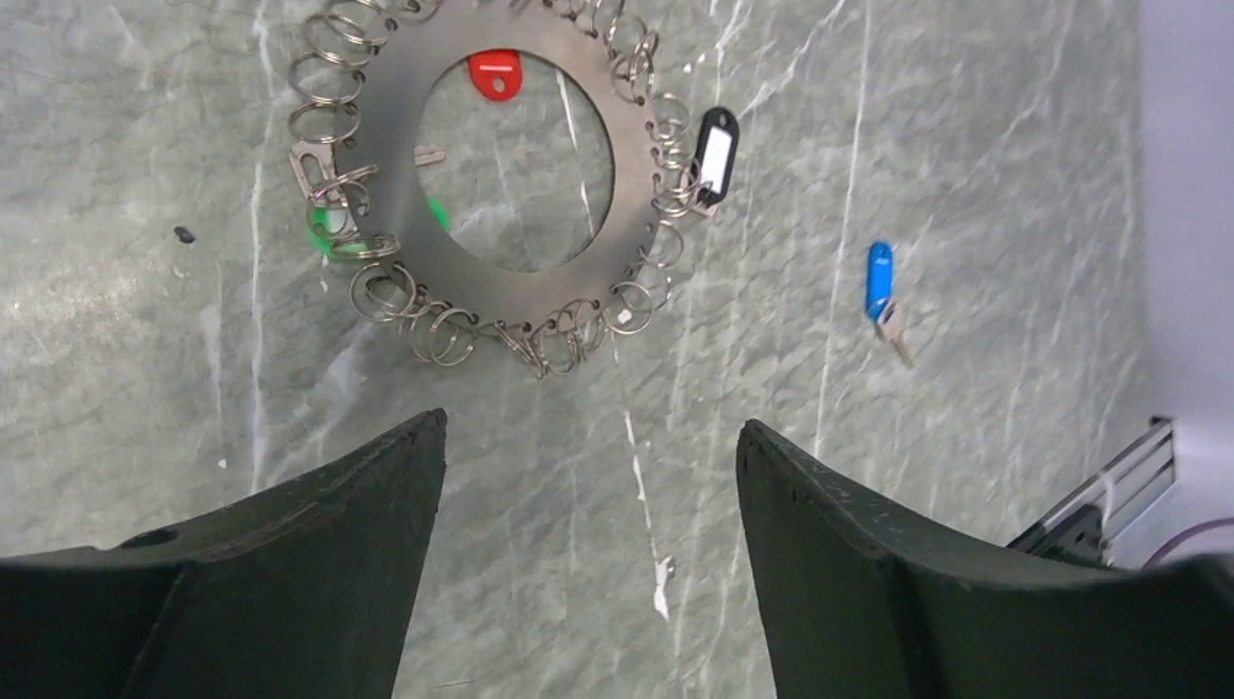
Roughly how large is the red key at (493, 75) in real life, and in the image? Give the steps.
True span ~ 2.0 cm
Edges: (470, 75), (521, 75)
Span in pixels = 521 - 470 = 51 px
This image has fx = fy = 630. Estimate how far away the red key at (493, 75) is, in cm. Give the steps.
Distance = focal length * true span / span in pixels = 630 * 2.0 / 51 = 24.7 cm
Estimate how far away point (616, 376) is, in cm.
28.6
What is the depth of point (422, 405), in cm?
24.1
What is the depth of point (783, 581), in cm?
10.7
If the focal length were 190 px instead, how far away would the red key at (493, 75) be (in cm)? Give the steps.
Distance = focal length * true span / span in pixels = 190 * 2.0 / 51 = 7.5 cm
